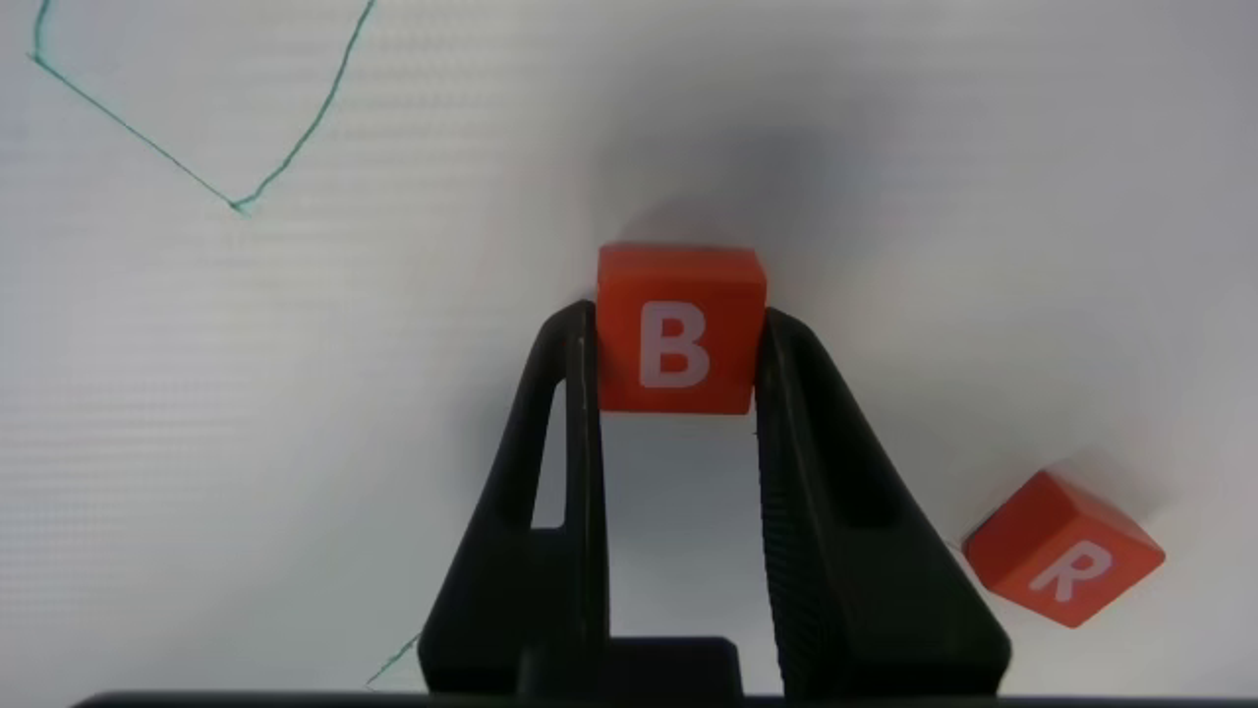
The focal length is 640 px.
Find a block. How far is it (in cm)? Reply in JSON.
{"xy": [1058, 551], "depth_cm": 14.6}
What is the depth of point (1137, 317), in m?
0.135
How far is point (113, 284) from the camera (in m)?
0.130
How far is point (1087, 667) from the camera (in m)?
0.190
